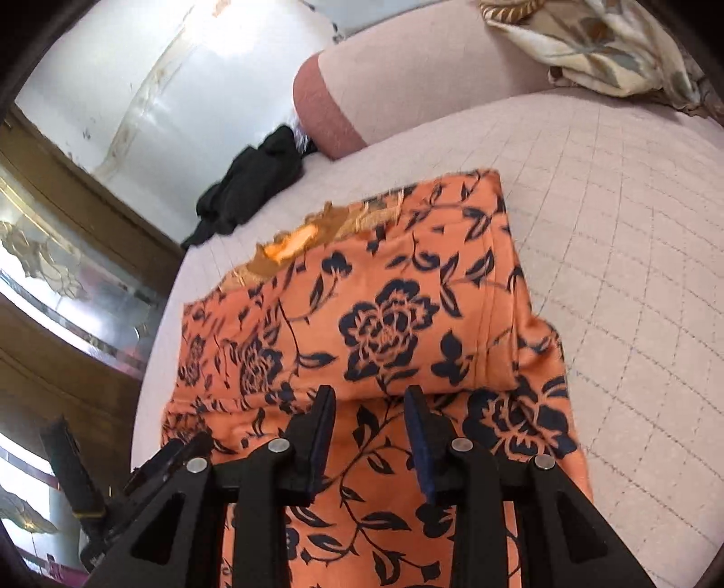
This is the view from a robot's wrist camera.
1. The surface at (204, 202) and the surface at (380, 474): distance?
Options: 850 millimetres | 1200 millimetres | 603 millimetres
603 millimetres
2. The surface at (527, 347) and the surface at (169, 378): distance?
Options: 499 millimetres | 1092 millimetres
499 millimetres
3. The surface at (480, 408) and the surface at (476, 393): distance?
9 millimetres.
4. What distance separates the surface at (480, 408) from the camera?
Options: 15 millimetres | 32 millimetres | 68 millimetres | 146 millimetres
146 millimetres
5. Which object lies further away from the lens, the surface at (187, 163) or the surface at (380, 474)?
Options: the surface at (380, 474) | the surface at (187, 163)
the surface at (187, 163)
